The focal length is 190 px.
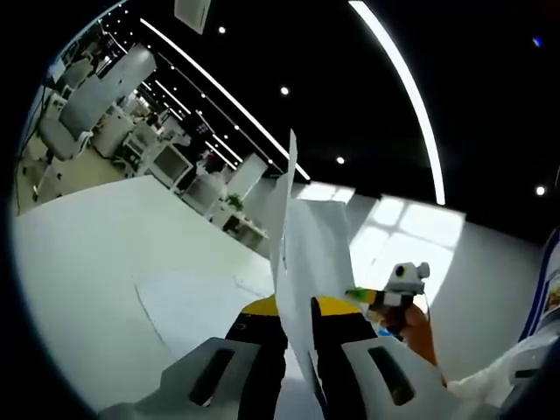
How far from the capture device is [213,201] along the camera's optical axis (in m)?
2.277

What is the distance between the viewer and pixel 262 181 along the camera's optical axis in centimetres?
727.2

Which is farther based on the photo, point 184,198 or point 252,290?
point 184,198

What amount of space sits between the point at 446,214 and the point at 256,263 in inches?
115.39

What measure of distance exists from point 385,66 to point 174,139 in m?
3.079

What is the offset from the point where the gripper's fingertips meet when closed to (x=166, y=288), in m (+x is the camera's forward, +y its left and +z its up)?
(0.095, 0.204, -0.072)

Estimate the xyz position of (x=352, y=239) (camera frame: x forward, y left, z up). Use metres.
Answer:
(3.213, -0.999, -0.511)

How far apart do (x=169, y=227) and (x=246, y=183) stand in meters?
5.662

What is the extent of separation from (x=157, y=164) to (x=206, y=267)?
1.853 m

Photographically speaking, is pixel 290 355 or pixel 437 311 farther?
pixel 437 311

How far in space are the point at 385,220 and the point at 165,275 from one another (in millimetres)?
3292

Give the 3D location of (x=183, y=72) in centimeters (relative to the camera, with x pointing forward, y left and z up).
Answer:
(338.3, 326.9, 399.0)

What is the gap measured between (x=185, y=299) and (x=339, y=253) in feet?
0.863

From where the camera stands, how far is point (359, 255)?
2922 mm

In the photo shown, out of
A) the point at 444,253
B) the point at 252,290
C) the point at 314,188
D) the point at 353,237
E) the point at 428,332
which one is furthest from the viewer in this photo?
the point at 314,188

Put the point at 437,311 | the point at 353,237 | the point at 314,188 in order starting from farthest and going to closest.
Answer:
the point at 314,188 > the point at 353,237 > the point at 437,311

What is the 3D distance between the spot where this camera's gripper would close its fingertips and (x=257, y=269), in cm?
71.8

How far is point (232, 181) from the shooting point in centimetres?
558.7

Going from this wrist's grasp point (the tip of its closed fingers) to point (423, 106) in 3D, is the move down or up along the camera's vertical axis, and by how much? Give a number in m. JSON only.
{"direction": "up", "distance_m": 1.005}

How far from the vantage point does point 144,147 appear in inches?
88.98

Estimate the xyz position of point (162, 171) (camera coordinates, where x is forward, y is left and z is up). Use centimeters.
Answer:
(161.8, 150.0, 44.5)

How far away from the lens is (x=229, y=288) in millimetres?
406

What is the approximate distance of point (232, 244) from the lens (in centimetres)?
88.4

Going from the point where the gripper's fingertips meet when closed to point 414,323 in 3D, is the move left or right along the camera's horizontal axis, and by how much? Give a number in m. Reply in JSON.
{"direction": "right", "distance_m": 0.234}

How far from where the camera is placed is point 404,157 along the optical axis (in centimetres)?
262.5

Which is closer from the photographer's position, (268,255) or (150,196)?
(150,196)

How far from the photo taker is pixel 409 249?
2.385m
